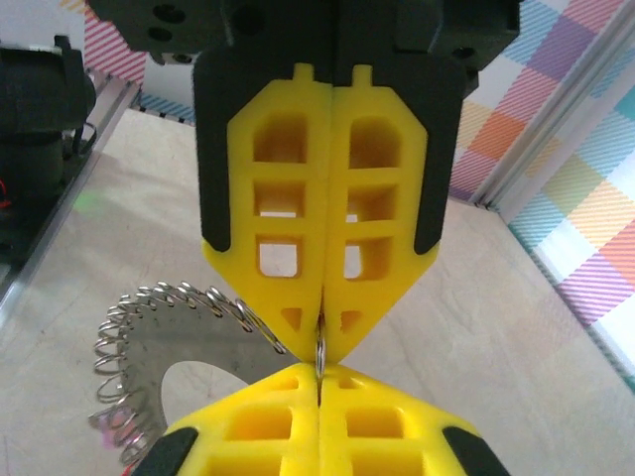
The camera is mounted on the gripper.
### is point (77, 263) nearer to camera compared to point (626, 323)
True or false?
True

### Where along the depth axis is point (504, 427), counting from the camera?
The distance from the camera to point (504, 427) is 0.385 m.

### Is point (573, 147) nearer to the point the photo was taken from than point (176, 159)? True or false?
False

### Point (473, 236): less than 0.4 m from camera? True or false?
False

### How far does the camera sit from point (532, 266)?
In camera coordinates, point (532, 266) has a depth of 0.676 m.

